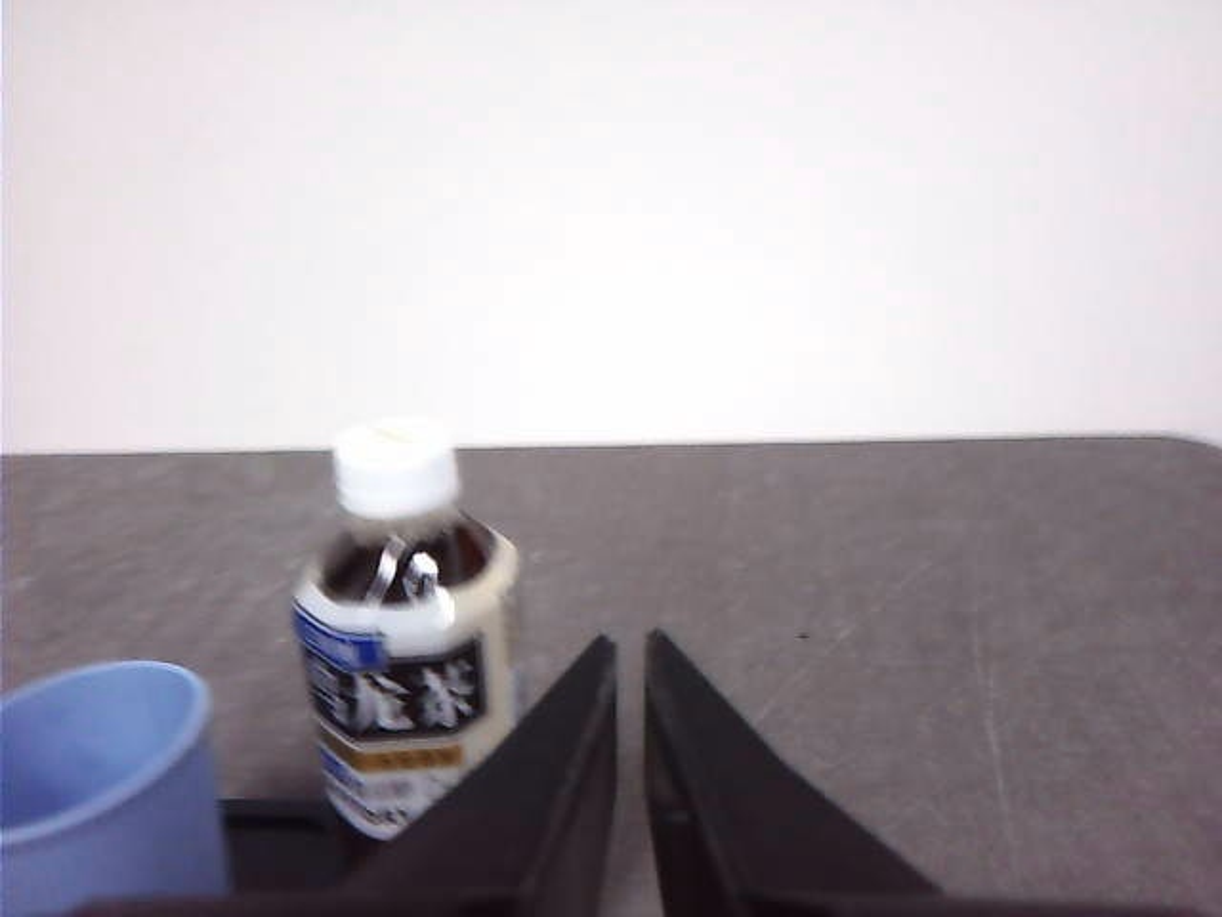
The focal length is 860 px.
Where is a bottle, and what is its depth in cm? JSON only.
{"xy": [401, 612], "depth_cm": 21.6}
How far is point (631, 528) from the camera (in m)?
0.613
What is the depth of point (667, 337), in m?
0.712
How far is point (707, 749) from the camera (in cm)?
8.8
